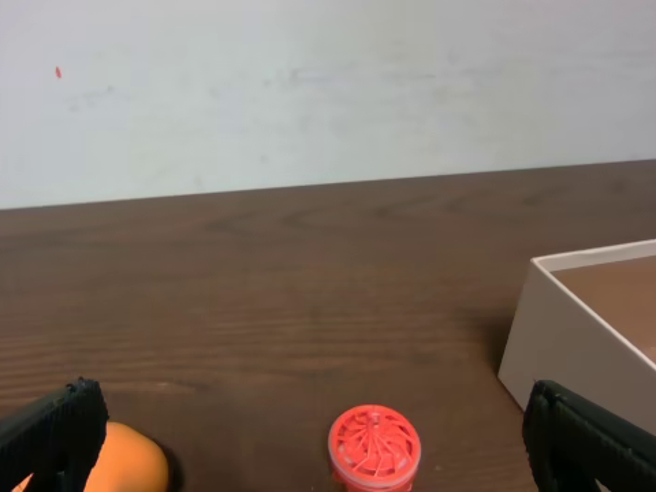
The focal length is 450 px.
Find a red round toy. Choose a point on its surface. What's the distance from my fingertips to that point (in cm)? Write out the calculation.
Where the fingertips would meet: pixel (304, 404), depth ≈ 9.5 cm
Red round toy: pixel (373, 436), depth ≈ 25.0 cm
Ahead = object depth - fingertip depth = 25.0 - 9.5 = 15.5 cm
Right of the fingertips ≈ 3.8 cm
Down from the fingertips ≈ 7.4 cm
Total distance = √(ahead² + right² + down²) = √(15.5² + 3.8² + 7.4²) = 17.6 cm
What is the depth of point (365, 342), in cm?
35.4
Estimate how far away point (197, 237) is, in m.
0.507
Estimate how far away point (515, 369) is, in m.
0.296
